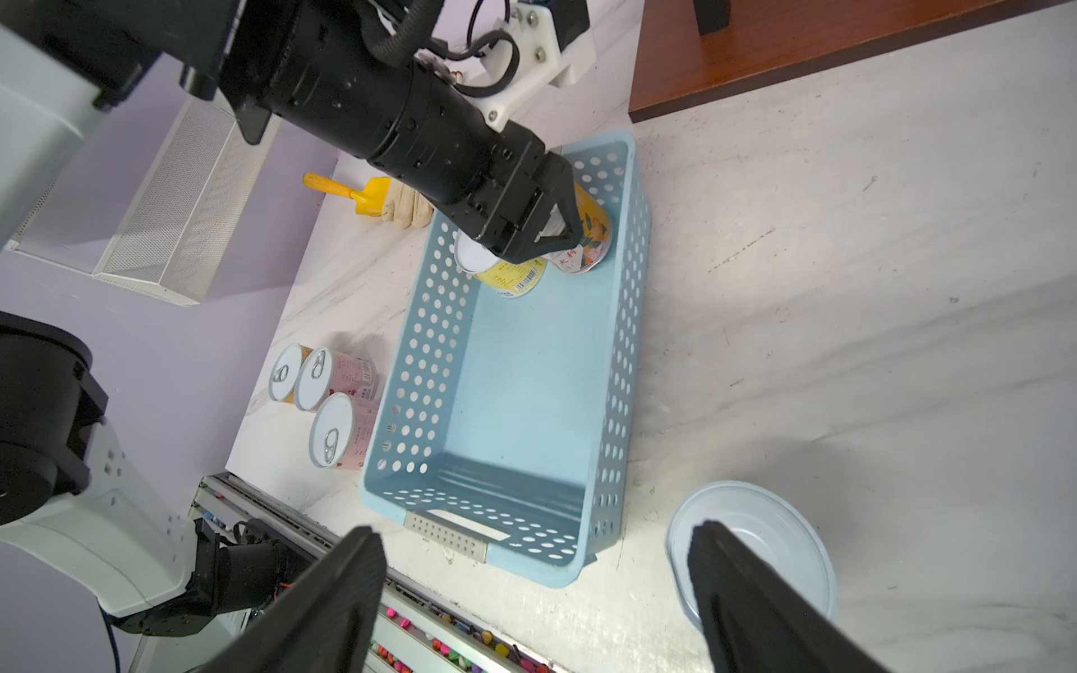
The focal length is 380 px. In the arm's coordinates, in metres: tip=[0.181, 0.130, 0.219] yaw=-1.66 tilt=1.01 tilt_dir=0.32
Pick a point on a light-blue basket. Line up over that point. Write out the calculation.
Light-blue basket: pixel (499, 445)
Spot straight below the gripper: (676, 528)
Error right in the picture ≈ -0.165 m
Error up in the picture ≈ 0.062 m
Picture right, in the arm's axes = (cos(yaw), sin(yaw)) = (cos(-1.66), sin(-1.66)) = (-0.089, -0.996)
Picture up, in the arm's axes = (-sin(yaw), cos(yaw)) = (0.996, -0.089)
Move = error right * picture right + error up * picture up = -0.165 * (-0.089, -0.996) + 0.062 * (0.996, -0.089) = (0.076, 0.159) m
Goal = tip + move = (0.181, 0.130) + (0.076, 0.159) = (0.257, 0.289) m
Length of the move = sqrt(0.076^2 + 0.159^2) = 0.176 m
Lined up to begin with (within 0.02 m)? 0.176 >= 0.02, so no
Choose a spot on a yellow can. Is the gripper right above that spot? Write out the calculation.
Yellow can: pixel (510, 279)
Spot straight below the gripper: (676, 528)
Error right in the picture ≈ -0.132 m
Error up in the picture ≈ 0.202 m
Picture right, in the arm's axes = (cos(yaw), sin(yaw)) = (cos(-1.66), sin(-1.66)) = (-0.089, -0.996)
Picture up, in the arm's axes = (-sin(yaw), cos(yaw)) = (0.996, -0.089)
Move = error right * picture right + error up * picture up = -0.132 * (-0.089, -0.996) + 0.202 * (0.996, -0.089) = (0.213, 0.113) m
Goal = tip + move = (0.181, 0.130) + (0.213, 0.113) = (0.394, 0.243) m
Length of the move = sqrt(0.213^2 + 0.113^2) = 0.241 m
Lined up (within 0.02 m)? 0.241 >= 0.02, so no
